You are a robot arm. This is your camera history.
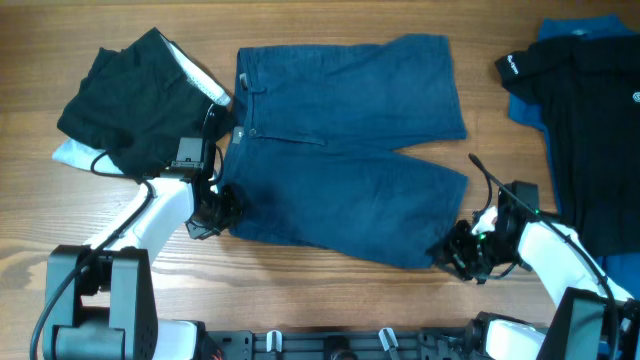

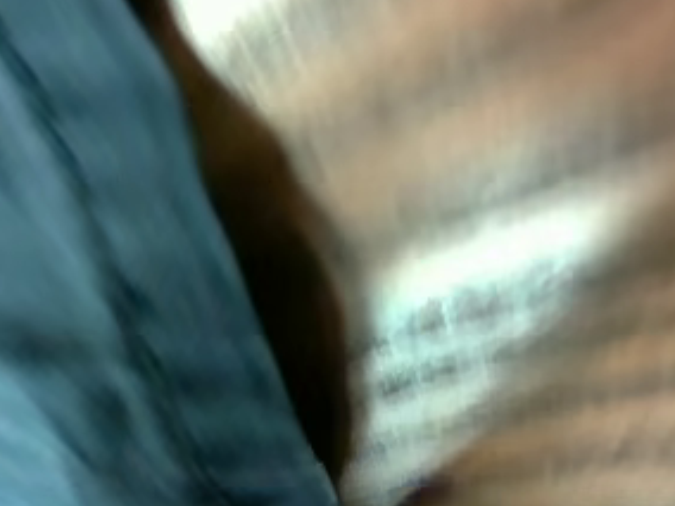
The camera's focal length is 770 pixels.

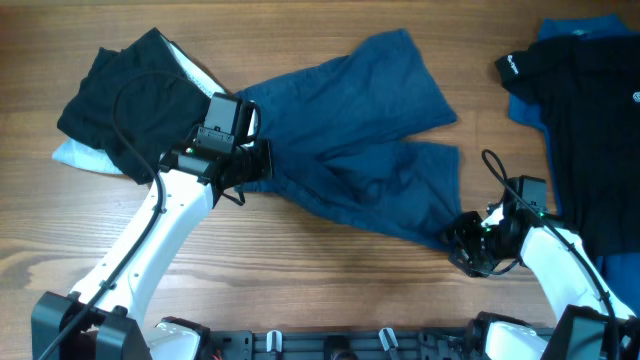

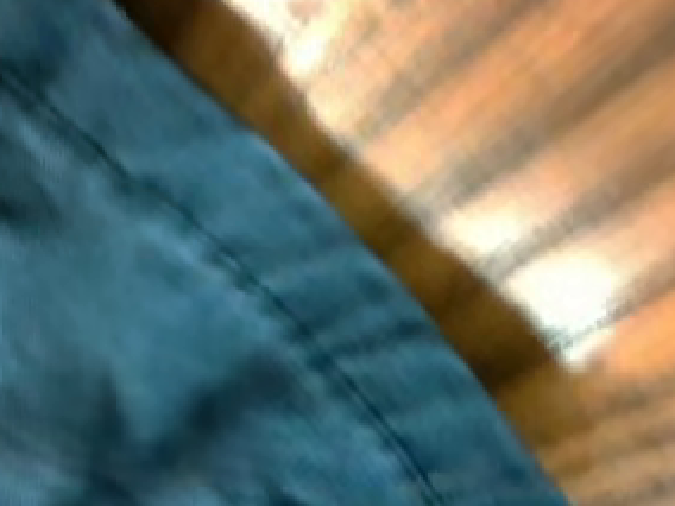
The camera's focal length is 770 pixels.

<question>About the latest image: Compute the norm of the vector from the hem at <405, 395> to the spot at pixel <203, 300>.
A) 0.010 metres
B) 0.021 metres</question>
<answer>B) 0.021 metres</answer>
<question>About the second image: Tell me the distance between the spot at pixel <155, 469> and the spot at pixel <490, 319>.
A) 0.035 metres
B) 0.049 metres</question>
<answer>B) 0.049 metres</answer>
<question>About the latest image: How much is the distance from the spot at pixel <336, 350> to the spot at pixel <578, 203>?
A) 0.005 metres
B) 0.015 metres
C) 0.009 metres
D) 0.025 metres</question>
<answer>D) 0.025 metres</answer>
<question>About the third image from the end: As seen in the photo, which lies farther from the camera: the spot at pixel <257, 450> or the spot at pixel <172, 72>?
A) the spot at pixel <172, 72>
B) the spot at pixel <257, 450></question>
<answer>B) the spot at pixel <257, 450></answer>
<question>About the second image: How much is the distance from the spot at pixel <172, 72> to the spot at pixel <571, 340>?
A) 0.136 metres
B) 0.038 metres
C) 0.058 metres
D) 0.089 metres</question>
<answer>B) 0.038 metres</answer>
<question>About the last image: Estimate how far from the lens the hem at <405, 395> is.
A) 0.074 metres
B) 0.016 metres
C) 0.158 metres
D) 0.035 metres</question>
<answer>A) 0.074 metres</answer>
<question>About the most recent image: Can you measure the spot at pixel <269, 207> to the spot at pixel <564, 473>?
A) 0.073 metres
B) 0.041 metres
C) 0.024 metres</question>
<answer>B) 0.041 metres</answer>
